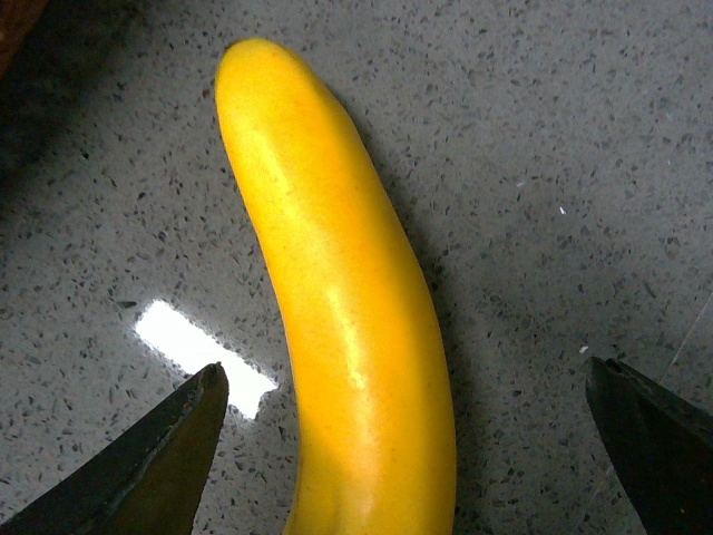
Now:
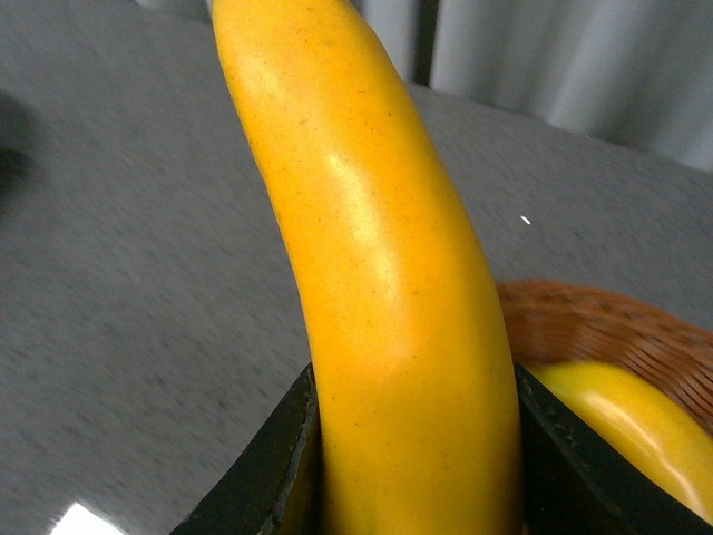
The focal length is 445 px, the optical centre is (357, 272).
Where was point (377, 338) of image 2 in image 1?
moved
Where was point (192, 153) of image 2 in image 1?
out of view
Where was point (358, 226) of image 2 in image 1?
moved
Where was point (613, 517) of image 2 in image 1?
on the gripper
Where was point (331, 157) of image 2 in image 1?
moved
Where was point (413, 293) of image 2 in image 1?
moved
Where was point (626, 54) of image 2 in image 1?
out of view
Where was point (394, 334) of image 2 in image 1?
moved
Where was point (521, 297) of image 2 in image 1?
out of view
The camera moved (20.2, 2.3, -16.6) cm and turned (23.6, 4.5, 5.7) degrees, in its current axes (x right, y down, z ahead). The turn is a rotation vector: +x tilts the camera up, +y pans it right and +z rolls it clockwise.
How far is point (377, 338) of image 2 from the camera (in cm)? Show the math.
Same point in image 1: it moved, so can't triangulate
Depth by eye ≈ 7.3 cm
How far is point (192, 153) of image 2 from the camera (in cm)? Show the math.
Same point in image 1: out of view, so can't triangulate
Depth by eye ≈ 38.3 cm
